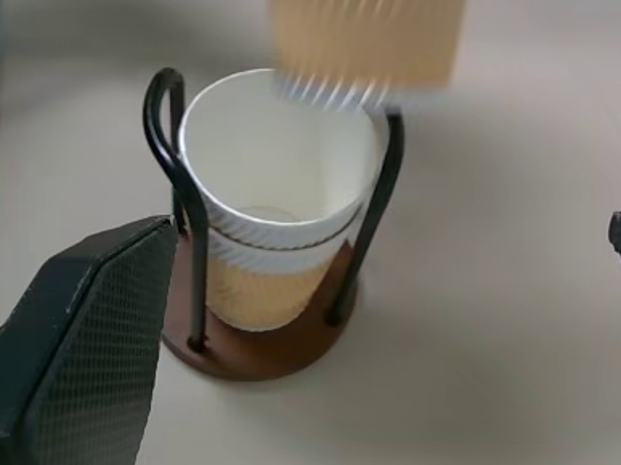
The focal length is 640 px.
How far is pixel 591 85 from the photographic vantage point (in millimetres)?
443

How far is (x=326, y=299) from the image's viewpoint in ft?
1.03

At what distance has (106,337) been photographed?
0.247ft

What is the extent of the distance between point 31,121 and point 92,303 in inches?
12.49

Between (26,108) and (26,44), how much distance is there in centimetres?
5.3

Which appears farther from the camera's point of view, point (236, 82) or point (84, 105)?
point (84, 105)

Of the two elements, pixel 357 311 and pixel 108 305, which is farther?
pixel 357 311

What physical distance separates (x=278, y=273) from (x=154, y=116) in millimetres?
76

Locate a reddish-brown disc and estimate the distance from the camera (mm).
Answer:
(255, 345), 297 mm

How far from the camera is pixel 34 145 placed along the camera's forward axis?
1.128 ft

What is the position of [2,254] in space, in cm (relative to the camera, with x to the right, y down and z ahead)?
(-14.7, 1.0, 30.9)

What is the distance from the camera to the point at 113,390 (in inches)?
3.03

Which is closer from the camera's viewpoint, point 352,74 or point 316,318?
point 352,74

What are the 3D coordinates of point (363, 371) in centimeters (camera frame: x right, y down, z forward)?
(2.5, 6.5, 30.4)

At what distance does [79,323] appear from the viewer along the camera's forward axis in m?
0.07

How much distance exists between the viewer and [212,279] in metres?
0.26

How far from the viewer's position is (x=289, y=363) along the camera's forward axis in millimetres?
296
